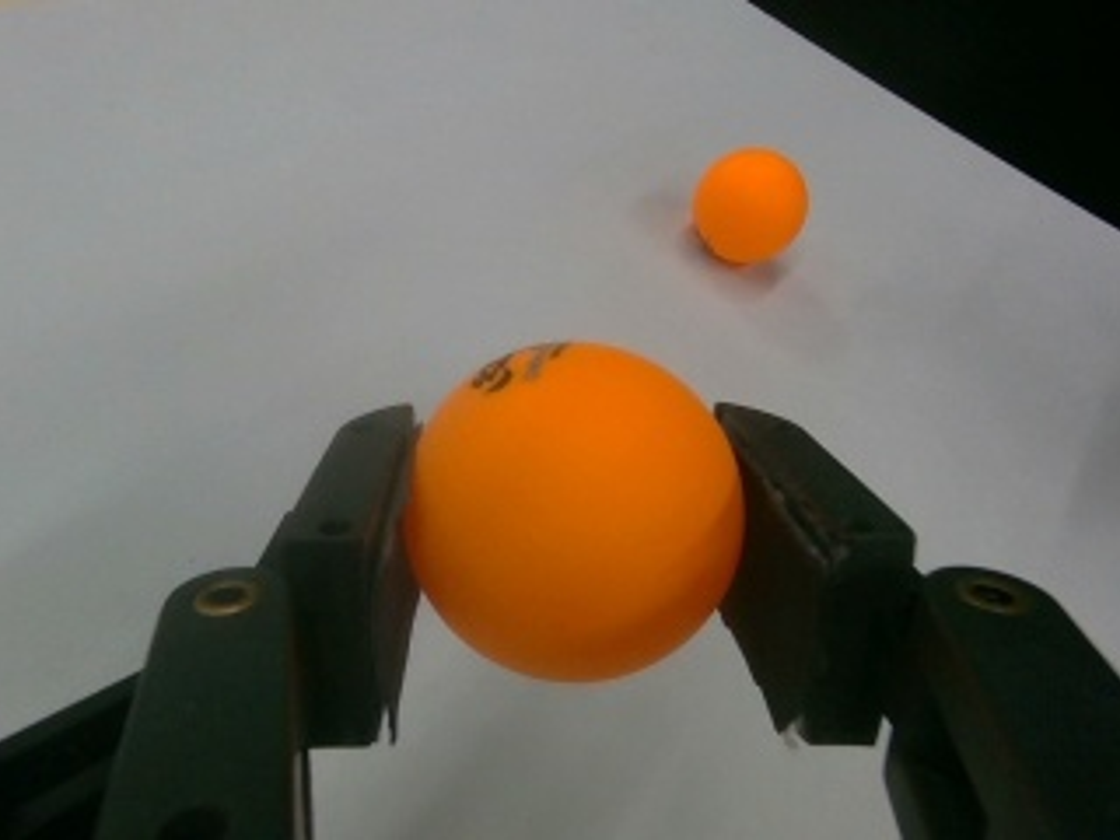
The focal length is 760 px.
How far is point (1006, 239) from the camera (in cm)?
34.4
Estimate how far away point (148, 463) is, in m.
0.18
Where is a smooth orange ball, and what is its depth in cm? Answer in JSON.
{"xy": [750, 204], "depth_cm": 25.8}
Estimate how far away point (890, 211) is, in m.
0.34
